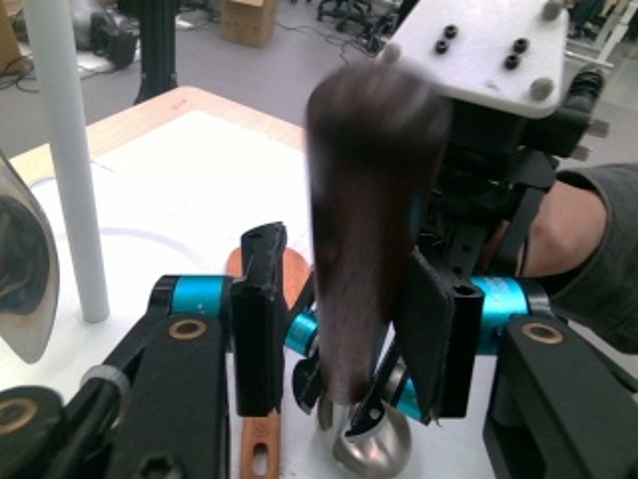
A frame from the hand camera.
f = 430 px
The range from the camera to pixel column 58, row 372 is 10.9 inches.
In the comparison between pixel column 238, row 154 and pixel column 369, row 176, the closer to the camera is pixel column 369, row 176.
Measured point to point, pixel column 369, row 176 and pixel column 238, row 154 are 19.8 inches apart.
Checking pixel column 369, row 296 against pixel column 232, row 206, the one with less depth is pixel column 369, row 296.
